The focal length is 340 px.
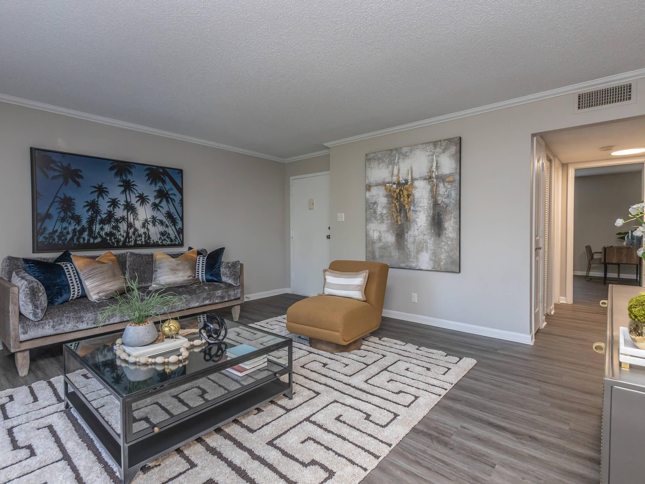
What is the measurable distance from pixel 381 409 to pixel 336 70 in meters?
2.55

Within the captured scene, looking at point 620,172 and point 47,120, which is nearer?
point 47,120

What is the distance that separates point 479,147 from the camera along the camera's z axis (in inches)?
146

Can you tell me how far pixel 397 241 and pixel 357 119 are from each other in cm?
157

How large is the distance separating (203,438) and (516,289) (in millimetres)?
3198

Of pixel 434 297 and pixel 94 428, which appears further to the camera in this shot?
pixel 434 297

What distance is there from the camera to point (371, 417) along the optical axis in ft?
6.71

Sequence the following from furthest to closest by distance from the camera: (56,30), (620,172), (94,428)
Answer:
(620,172) → (56,30) → (94,428)

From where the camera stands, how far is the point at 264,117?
3.82 metres

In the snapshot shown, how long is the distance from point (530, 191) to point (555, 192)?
6.79 ft

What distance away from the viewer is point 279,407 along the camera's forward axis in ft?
6.98

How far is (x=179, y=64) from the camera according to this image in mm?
2602

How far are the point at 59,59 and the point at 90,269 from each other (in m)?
1.81

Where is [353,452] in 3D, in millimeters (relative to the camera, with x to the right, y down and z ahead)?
(153, 1077, 1729)

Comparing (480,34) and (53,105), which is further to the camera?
(53,105)

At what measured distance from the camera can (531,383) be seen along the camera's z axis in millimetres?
2554

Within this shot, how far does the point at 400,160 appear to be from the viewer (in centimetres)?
425

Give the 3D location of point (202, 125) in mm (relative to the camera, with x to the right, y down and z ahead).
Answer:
(-1488, -1431, 4100)

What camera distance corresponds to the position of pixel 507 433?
6.32ft

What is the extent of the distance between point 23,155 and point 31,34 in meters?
1.59

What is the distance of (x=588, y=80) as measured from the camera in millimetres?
2996

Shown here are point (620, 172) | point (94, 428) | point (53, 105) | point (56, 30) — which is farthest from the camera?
point (620, 172)

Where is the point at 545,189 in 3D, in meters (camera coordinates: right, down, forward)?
(2.71, -0.64, 4.19)
